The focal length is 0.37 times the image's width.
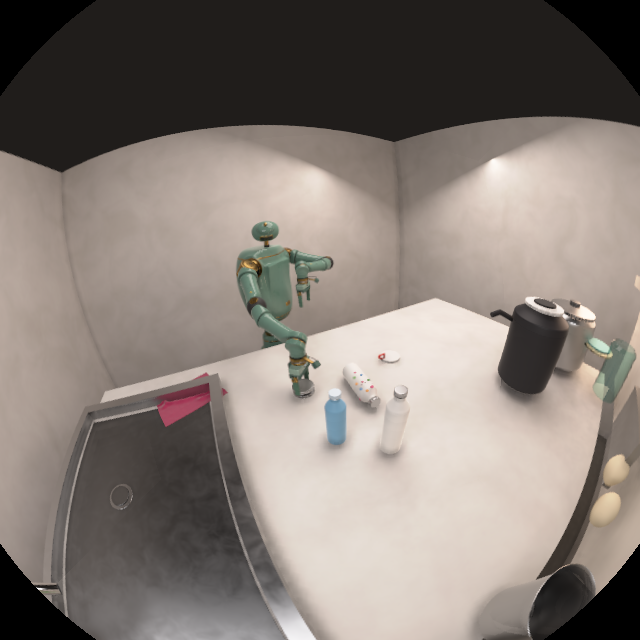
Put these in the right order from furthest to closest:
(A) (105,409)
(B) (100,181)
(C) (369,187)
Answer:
(C) (369,187)
(B) (100,181)
(A) (105,409)

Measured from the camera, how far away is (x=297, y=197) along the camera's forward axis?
2.24 m

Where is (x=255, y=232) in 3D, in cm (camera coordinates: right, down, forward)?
(-37.9, -51.4, 128.2)

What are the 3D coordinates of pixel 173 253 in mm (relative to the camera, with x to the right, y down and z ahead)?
(-1400, -635, 1886)

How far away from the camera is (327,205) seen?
95.18 inches

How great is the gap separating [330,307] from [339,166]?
1717mm

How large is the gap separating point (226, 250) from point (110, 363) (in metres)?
1.84

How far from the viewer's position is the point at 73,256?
1338 millimetres

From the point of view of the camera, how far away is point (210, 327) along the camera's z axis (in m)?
2.30

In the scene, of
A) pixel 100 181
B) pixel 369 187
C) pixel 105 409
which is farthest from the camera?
pixel 369 187

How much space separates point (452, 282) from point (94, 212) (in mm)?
3906

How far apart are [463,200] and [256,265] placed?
223.5 cm

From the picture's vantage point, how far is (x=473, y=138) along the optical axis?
1518 mm

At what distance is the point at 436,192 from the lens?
222.9 centimetres

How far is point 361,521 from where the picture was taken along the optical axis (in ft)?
1.48

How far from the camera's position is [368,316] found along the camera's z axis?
322.9cm

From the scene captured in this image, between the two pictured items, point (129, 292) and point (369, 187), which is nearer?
point (129, 292)

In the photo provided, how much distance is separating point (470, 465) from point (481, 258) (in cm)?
218.8

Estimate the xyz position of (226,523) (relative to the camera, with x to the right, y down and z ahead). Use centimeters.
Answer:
(-25.7, 56.0, 43.9)

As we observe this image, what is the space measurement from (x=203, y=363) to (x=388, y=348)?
2.06 metres

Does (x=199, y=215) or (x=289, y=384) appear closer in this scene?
(x=289, y=384)

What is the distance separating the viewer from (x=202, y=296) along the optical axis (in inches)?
85.13
